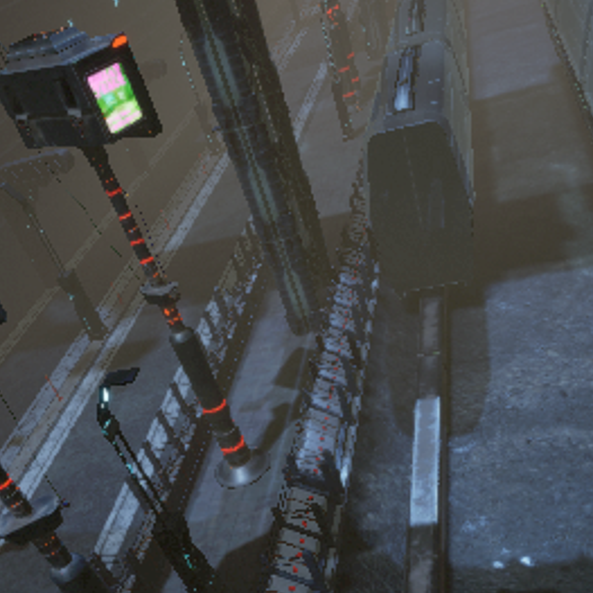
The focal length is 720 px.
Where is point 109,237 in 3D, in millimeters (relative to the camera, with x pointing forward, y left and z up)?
(34737, 8480, 2317)

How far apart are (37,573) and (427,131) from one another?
48.1 ft

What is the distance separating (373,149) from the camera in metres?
20.4

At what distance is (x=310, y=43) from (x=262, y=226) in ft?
132

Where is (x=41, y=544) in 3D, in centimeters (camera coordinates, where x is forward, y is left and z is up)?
(980, 360, -350)

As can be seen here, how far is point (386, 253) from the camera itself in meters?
21.8

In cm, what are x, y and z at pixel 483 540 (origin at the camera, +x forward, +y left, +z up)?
(1447, -399, -516)

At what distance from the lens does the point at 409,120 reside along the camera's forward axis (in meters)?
25.6

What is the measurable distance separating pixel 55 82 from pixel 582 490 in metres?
12.6

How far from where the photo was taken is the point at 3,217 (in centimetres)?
3007

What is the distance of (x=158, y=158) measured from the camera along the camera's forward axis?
143 feet

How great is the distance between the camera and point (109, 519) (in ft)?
55.9

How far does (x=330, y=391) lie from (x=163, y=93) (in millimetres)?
35122

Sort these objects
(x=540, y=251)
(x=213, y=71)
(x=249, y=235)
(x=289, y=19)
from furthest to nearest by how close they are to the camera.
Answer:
1. (x=289, y=19)
2. (x=249, y=235)
3. (x=540, y=251)
4. (x=213, y=71)

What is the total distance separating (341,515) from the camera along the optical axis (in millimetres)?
14860

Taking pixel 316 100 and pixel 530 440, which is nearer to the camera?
pixel 530 440

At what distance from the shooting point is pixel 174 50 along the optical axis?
5059 centimetres

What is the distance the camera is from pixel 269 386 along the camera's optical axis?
65.9 feet

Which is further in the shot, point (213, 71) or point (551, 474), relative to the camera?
point (213, 71)

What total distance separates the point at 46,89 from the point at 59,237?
2185cm

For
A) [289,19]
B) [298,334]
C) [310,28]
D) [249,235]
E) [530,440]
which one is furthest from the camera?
[289,19]

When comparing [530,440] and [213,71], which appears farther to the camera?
[213,71]

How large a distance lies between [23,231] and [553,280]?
67.0ft
